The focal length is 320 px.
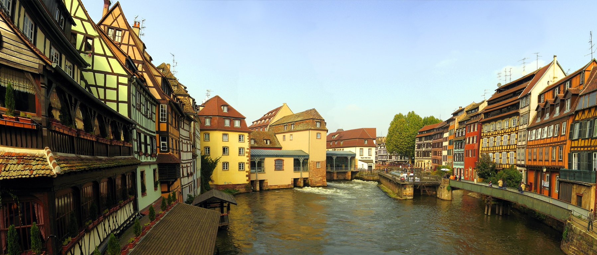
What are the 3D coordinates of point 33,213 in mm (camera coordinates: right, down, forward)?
(-5748, 1860, 6832)

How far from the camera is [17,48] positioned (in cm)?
721

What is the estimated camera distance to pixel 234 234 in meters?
23.9

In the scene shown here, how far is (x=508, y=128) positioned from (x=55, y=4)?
42589 mm

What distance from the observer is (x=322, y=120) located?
5559 cm

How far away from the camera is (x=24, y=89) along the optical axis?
7.05m

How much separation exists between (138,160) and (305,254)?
1140 centimetres

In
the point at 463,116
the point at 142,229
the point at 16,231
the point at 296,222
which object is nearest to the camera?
the point at 16,231

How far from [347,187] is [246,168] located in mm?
19077

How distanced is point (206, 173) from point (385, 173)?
30.8m

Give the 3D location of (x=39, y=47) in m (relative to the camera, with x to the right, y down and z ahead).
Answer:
(-8.46, -2.62, 10.29)

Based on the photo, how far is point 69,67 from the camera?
13148mm

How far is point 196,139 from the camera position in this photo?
122 ft

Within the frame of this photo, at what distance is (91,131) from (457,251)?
21685mm

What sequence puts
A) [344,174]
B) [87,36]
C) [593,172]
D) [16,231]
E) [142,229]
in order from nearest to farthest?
1. [16,231]
2. [142,229]
3. [87,36]
4. [593,172]
5. [344,174]

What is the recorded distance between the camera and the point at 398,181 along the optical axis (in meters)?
43.7

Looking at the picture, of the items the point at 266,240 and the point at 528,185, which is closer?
the point at 266,240

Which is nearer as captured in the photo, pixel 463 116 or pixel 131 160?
pixel 131 160

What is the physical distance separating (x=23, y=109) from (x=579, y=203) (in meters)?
30.1

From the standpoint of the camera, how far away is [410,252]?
20.7m

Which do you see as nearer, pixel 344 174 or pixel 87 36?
pixel 87 36

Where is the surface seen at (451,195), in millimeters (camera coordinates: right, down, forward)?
(20750, 9230, 42656)

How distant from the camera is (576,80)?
1007 inches
